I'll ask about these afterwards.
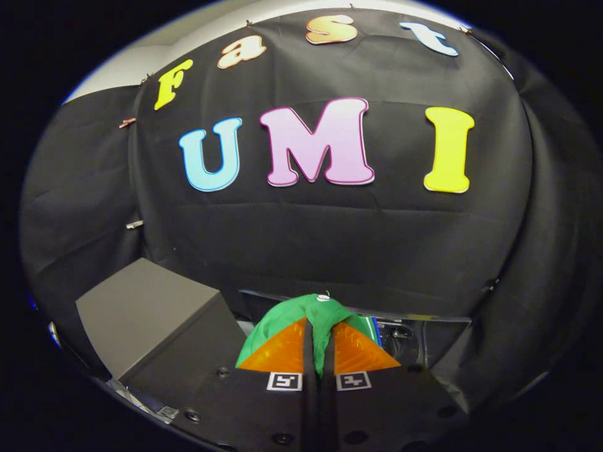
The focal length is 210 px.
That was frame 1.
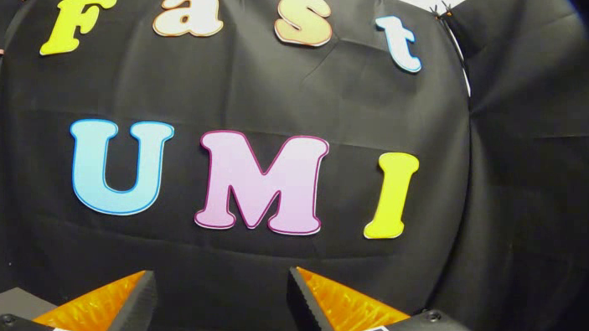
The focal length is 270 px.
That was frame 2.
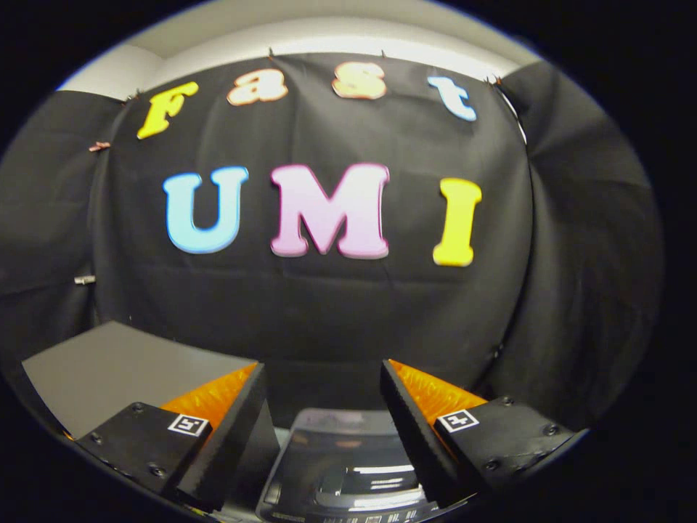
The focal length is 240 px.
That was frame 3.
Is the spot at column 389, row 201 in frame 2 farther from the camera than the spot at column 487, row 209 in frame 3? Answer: yes
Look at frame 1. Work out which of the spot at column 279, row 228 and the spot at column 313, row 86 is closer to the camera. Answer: the spot at column 313, row 86
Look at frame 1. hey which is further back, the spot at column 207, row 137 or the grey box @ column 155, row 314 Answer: the spot at column 207, row 137
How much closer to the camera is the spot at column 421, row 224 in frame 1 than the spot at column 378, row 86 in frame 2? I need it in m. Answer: 0.260 metres
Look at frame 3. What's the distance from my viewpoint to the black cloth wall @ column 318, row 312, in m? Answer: ~0.758 metres
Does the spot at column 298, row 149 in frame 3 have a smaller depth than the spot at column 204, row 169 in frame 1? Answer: yes
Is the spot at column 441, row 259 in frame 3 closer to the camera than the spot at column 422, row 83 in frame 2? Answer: yes
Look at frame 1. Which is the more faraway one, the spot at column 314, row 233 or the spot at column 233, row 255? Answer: the spot at column 233, row 255
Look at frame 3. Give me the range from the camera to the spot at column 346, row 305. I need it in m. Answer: ~0.759 metres
